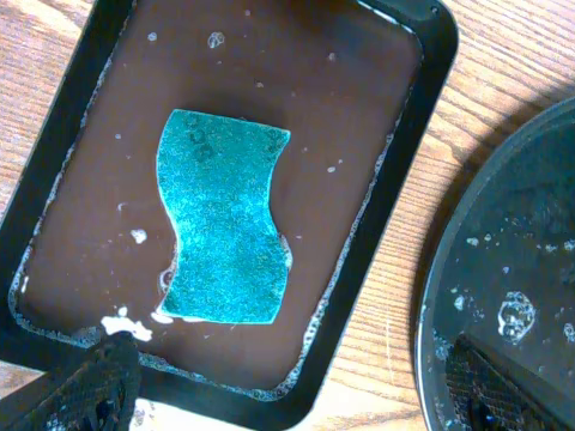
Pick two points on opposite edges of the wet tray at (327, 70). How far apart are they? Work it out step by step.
True size ≈ 18.9 cm
Edge pixels: (49, 112), (377, 245)
Size in the image = √((377 - 49)² + (245 - 112)²) = 354 px
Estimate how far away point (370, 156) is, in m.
0.257
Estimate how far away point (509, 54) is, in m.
0.283
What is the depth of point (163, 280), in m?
0.233
